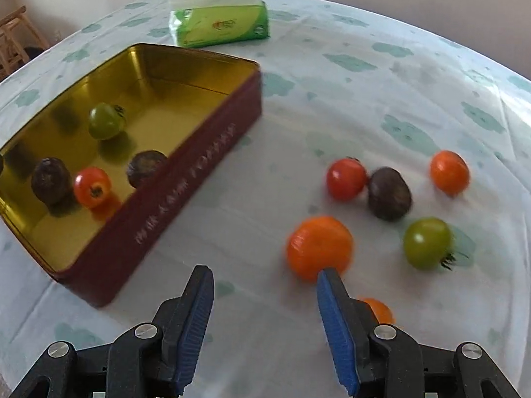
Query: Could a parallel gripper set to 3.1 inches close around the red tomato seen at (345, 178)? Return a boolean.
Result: True
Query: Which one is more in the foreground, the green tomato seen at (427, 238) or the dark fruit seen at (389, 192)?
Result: green tomato
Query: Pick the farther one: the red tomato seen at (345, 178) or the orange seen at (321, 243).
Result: red tomato
